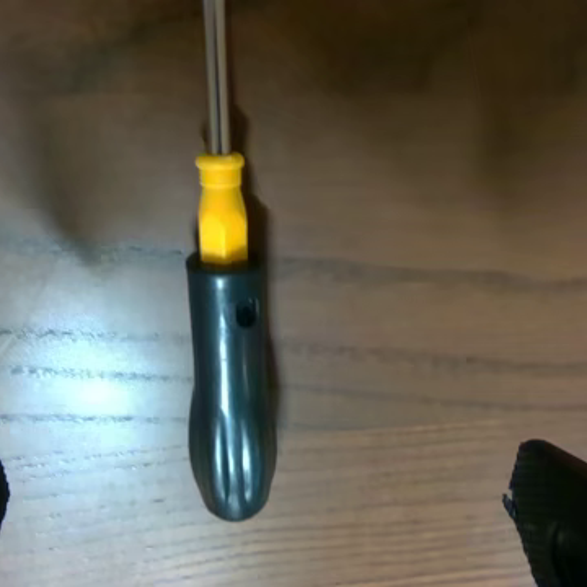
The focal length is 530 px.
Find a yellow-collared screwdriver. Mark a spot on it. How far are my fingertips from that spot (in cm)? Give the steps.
Where the fingertips would meet: at (251, 485), depth ≈ 9.5 cm
Yellow-collared screwdriver: at (230, 416), depth ≈ 13.0 cm
Ahead = object depth − fingertip depth = 13.0 − 9.5 = 3.5 cm
Right of the fingertips ≈ -0.5 cm
Down from the fingertips ≈ -0.4 cm
Straight-line distance = √(ahead² + right² + down²) = √(3.5² + (-0.5)² + (-0.4)²) = 3.6 cm
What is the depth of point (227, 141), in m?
0.115
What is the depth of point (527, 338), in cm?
15.2
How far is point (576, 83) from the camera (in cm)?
12.3
